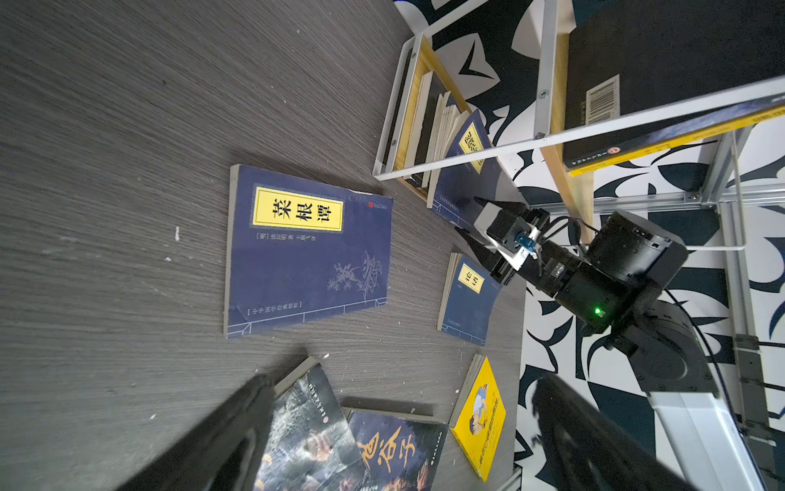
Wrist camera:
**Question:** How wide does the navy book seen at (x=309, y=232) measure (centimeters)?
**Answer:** About 13.0 centimeters.

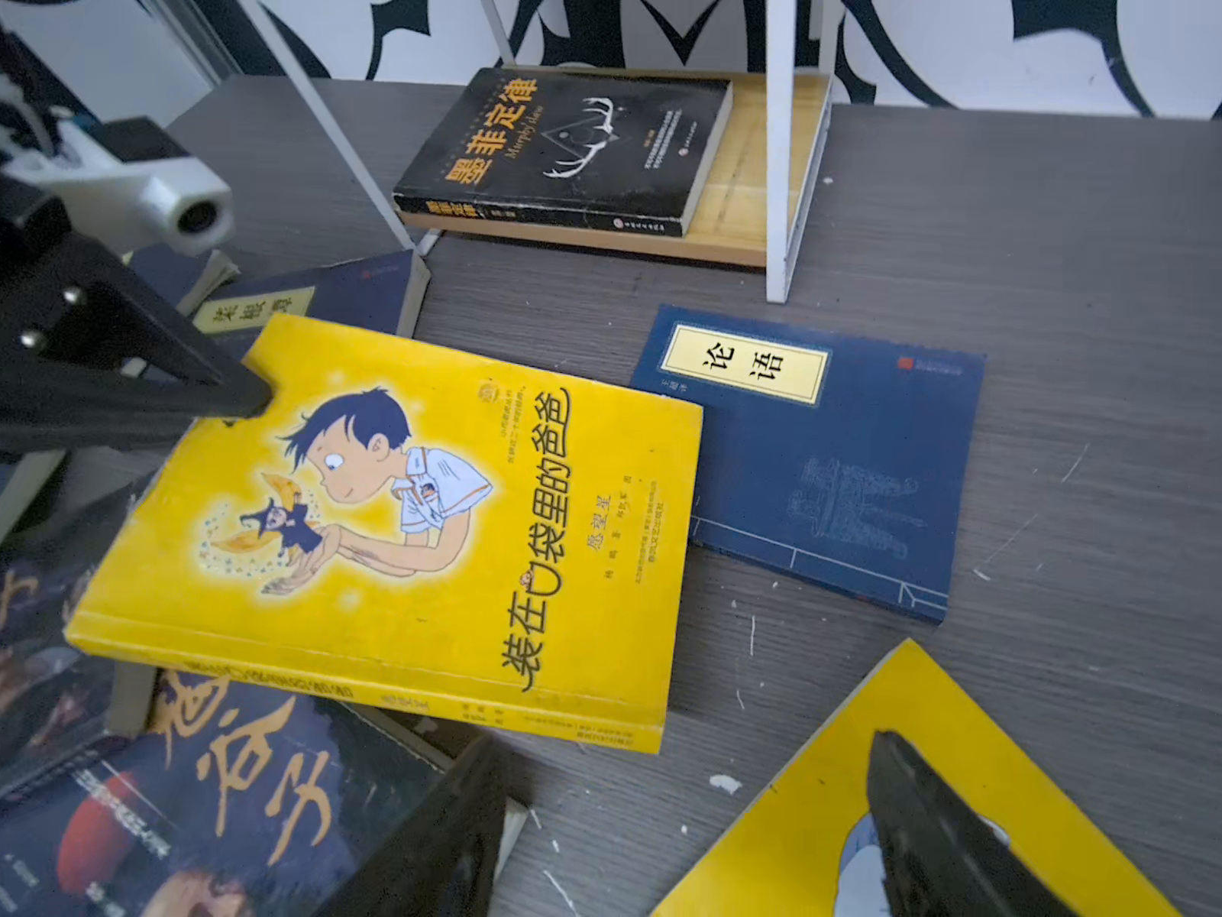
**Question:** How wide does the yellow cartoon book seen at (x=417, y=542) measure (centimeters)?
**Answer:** About 14.8 centimeters.

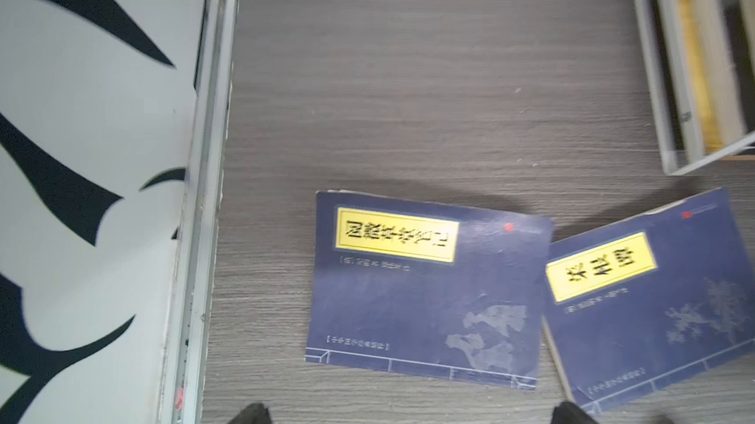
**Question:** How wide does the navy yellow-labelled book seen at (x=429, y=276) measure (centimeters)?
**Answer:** About 12.7 centimeters.

